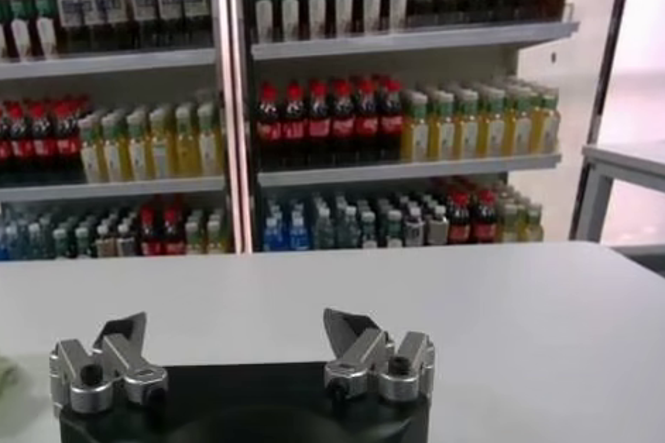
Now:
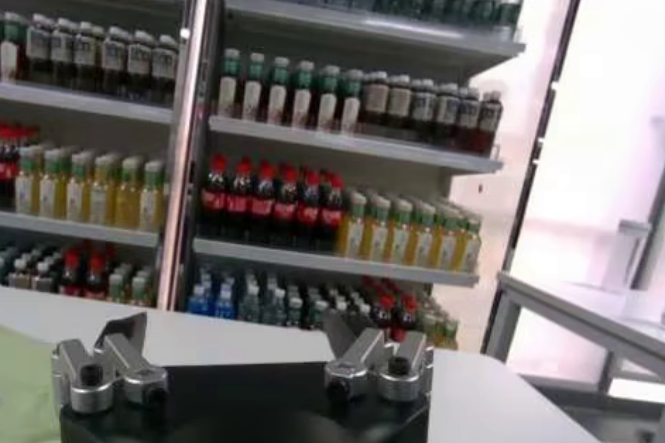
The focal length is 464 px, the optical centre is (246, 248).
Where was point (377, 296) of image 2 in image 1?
[451, 195]
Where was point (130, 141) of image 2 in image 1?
[179, 90]
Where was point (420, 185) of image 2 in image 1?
[483, 69]
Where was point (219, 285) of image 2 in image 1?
[290, 214]
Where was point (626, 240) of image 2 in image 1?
out of view
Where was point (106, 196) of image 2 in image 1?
[167, 150]
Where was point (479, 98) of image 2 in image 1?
out of view
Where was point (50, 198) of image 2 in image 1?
[115, 162]
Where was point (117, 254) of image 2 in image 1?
[188, 203]
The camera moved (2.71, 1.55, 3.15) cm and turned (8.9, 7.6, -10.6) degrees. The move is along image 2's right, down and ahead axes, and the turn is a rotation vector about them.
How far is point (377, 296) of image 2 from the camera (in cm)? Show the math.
Match in image 1: (451, 195)
Lens distortion: small
Without the rotation = (451, 195) rotated by (-8.9, -7.6, 10.6) degrees = (381, 299)
Shift in x = 381 - 377 = 4 px, too small to triangulate
Depth: about 149.9 cm
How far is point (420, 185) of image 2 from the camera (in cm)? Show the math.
Match in image 1: (483, 69)
Lens distortion: small
Without the rotation = (483, 69) rotated by (-8.9, -7.6, 10.6) degrees = (422, 191)
Shift in y = 191 - 185 = 6 px, too small to triangulate
Depth: about 172.7 cm
